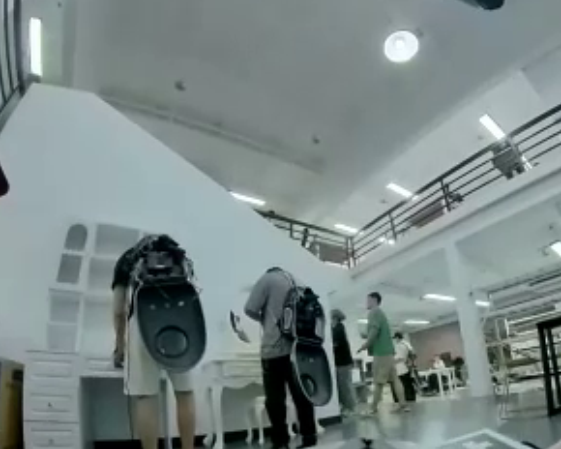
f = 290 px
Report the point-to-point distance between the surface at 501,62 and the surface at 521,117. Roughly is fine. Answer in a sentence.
The distance is about 193 centimetres.
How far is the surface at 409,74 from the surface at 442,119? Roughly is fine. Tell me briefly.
Approximately 107 centimetres.
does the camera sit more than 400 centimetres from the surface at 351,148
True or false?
true
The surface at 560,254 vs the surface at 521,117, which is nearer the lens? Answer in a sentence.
I'd say the surface at 560,254.
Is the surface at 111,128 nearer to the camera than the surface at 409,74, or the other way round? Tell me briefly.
The surface at 111,128, it seems.
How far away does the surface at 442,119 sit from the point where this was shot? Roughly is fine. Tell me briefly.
Approximately 484 centimetres.
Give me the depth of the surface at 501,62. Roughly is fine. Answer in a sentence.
The surface at 501,62 sits about 375 centimetres away.
